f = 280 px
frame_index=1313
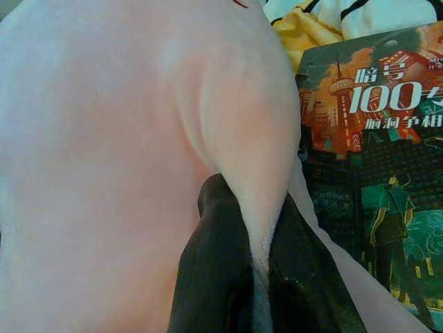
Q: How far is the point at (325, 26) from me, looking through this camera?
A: 264 millimeters.
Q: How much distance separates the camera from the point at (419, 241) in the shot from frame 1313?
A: Depth: 140 millimeters.
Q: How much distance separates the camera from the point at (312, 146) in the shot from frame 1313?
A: Its depth is about 202 millimeters.
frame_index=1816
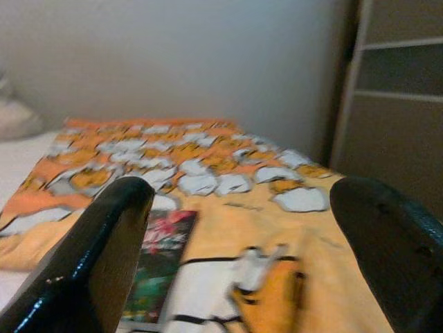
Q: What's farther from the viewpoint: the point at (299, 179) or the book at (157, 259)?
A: The farther one is the point at (299, 179).
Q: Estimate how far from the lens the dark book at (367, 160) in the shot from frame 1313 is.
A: Maybe 175 millimeters.
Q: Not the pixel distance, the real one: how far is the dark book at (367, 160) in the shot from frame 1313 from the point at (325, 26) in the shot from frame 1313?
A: 155 millimeters or so.
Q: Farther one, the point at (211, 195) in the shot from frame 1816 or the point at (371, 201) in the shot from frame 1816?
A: The point at (211, 195) in the shot from frame 1816 is further away.
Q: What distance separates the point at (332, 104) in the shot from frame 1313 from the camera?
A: Its depth is about 210 millimeters.
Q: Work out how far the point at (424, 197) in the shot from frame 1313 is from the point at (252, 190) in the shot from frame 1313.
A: Estimated: 127 millimeters.
